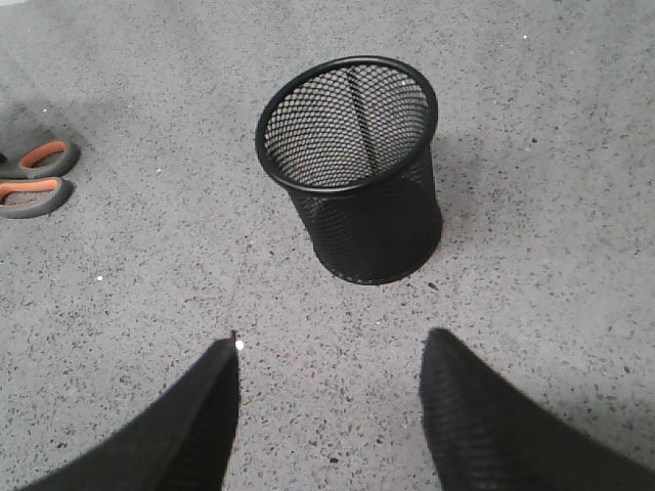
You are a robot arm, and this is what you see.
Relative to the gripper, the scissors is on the left.
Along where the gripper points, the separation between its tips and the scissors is thirty-two centimetres.
